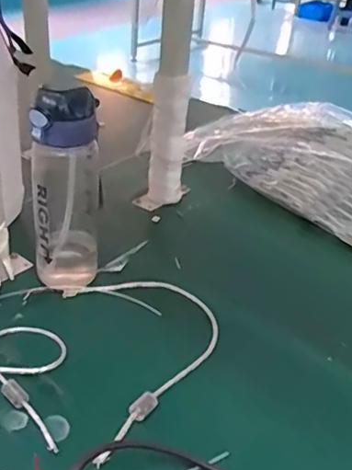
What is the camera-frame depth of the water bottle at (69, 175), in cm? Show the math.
Edges: (64, 89), (70, 289)
True size across the line of sight: about 22.9 cm
Size in the image = sqrt((70 - 64)^2 + (289 - 89)^2) = 200 px
Focal length: about 530 px
Distance from the camera = focal length * true size / size in the image = 530 * 22.9 / 200 = 60.7 cm
